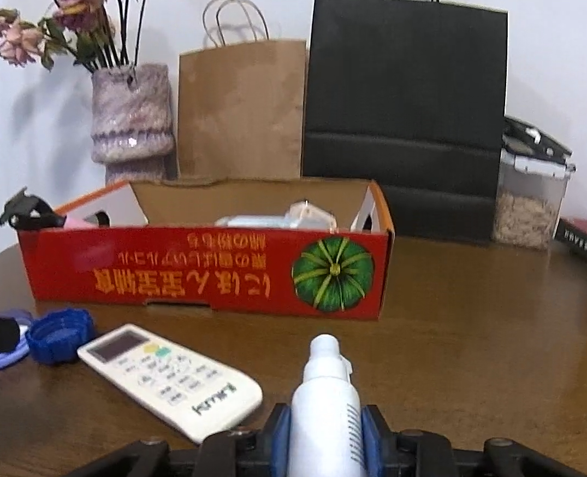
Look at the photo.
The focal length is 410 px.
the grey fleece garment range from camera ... not in view
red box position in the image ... 211,273
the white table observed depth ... white table not visible
